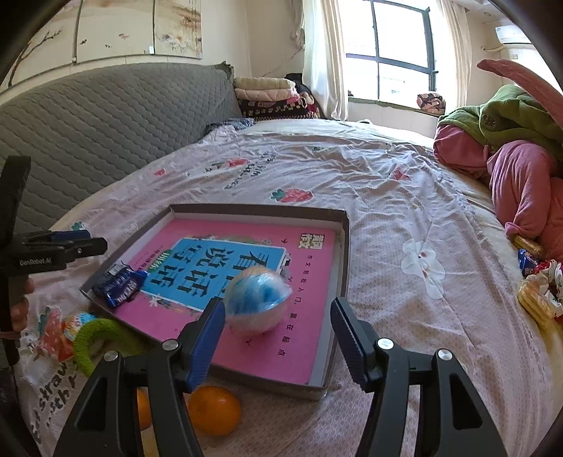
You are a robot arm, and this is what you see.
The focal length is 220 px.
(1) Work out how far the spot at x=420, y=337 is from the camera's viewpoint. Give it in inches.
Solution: Depth: 6.0 in.
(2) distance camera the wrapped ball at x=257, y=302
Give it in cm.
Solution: Estimated at 14.3 cm.
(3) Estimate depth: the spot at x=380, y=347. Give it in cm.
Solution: Its depth is about 7.0 cm.
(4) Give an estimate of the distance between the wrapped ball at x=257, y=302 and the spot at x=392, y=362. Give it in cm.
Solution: Looks like 9.9 cm.
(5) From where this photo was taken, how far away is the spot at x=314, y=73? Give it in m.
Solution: Depth: 1.850 m.
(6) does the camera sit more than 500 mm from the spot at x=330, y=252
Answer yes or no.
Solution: No
